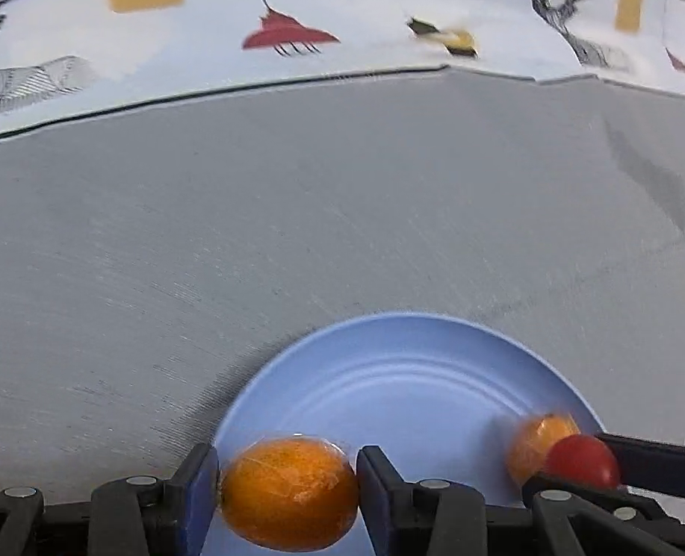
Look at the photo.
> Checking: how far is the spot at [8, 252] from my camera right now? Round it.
0.25 meters.
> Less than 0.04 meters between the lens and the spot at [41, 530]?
No.
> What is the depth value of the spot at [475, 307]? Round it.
0.30 meters.
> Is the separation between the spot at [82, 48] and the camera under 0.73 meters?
Yes.
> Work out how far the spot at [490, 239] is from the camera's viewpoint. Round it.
0.34 meters.
